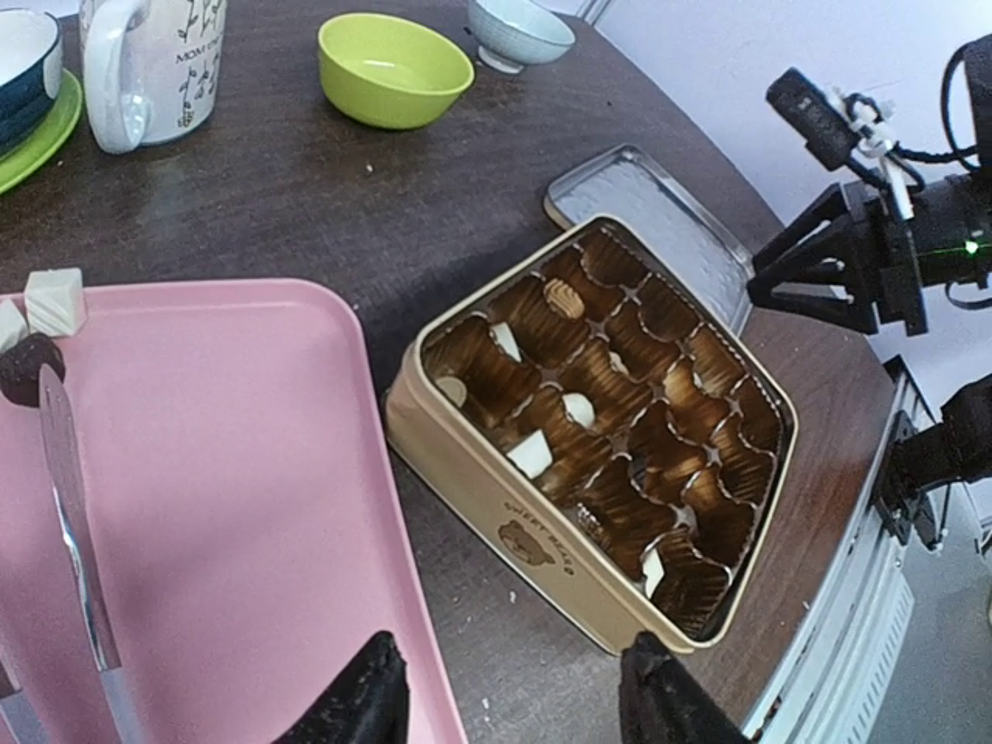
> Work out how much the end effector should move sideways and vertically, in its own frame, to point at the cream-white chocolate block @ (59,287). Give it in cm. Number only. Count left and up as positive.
[19.2, 5.9]
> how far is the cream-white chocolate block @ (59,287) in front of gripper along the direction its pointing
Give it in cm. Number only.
9.8
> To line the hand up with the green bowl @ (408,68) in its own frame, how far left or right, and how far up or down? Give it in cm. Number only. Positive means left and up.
[8.4, 16.8]
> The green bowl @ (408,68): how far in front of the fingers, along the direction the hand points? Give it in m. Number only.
0.355
